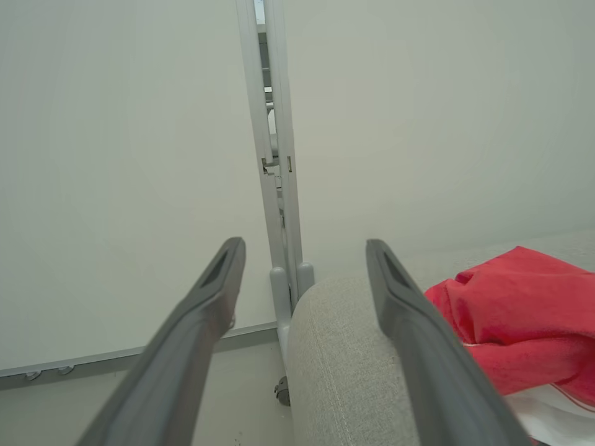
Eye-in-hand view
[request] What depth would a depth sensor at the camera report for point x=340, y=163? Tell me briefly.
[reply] Its depth is about 689 mm.
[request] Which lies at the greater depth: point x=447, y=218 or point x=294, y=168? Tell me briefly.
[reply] I think point x=447, y=218.
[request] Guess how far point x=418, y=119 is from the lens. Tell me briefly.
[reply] Estimated at 686 mm.
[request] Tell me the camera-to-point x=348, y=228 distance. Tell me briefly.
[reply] 743 mm, roughly.
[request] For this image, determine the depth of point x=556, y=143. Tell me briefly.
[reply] I'd estimate 769 mm.
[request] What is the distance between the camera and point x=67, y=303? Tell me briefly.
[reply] Roughly 673 mm from the viewpoint.
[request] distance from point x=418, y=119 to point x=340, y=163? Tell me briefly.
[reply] About 201 mm.
